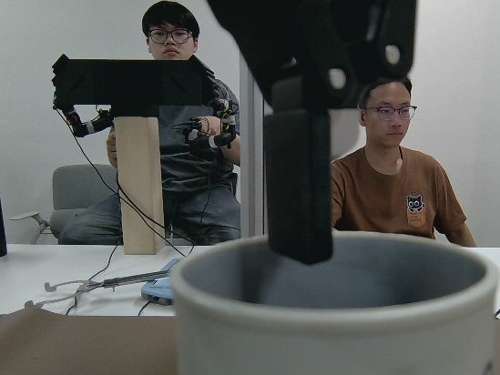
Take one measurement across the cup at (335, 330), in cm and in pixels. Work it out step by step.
Physical span ~ 7.4 cm
Opposite edges: (178, 330), (493, 330)
Span in the image = 493 - 178 = 315 px
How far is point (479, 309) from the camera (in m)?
0.09
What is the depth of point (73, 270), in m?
1.09
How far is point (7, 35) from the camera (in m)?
2.28
